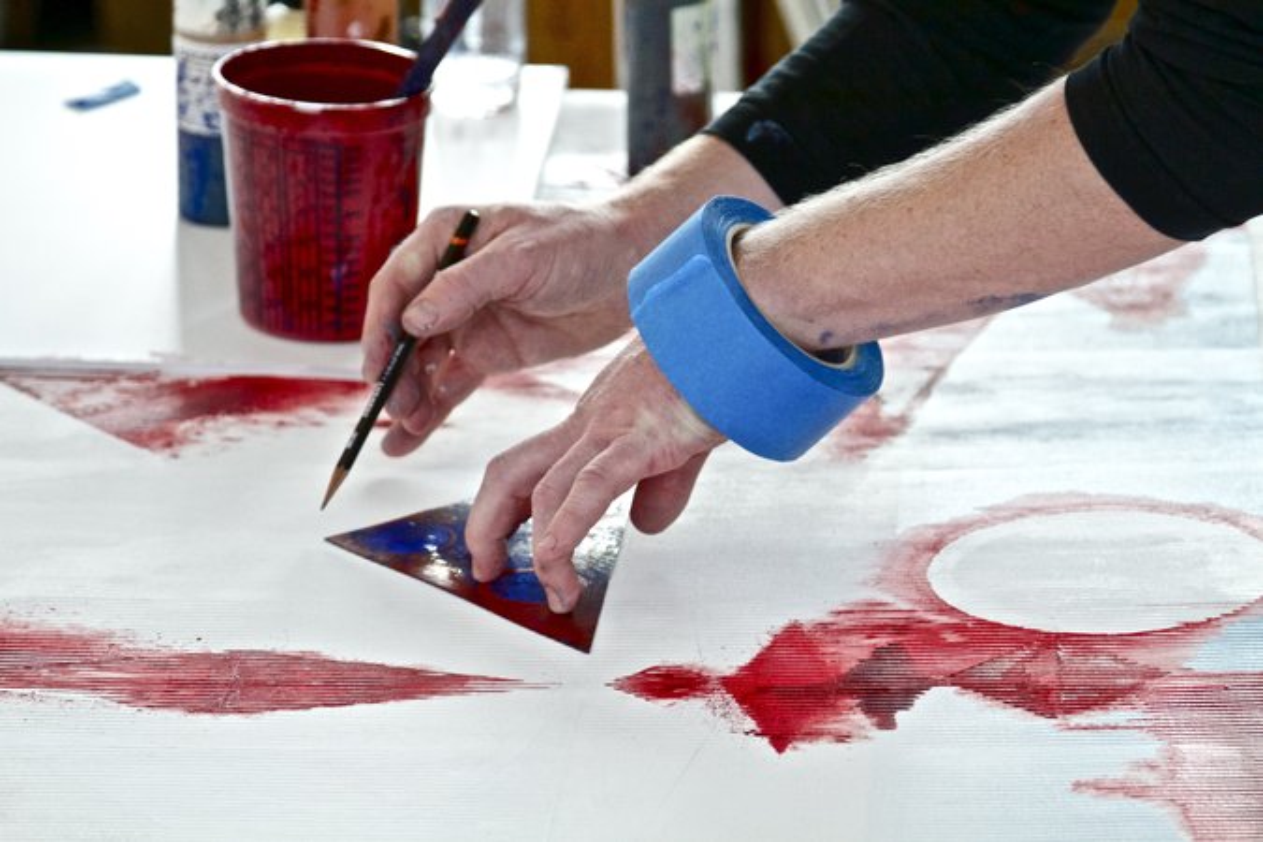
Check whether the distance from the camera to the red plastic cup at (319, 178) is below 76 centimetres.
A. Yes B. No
B
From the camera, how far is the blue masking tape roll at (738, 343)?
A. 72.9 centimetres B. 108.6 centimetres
B
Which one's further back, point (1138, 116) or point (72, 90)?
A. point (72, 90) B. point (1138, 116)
A
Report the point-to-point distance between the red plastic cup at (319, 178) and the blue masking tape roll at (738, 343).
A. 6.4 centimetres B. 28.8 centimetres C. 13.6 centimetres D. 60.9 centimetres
B
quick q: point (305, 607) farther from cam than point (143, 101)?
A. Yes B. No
B
